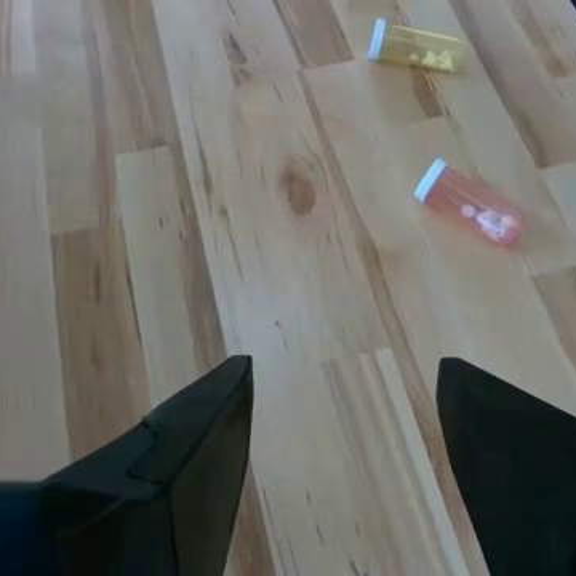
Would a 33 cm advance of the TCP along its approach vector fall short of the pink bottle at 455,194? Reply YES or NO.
NO
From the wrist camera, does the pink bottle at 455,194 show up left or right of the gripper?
right
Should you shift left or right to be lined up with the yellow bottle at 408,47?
right
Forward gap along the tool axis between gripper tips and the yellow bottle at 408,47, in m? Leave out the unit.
0.312
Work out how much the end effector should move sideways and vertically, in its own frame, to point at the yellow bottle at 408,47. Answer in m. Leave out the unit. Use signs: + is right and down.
[0.062, -0.094]
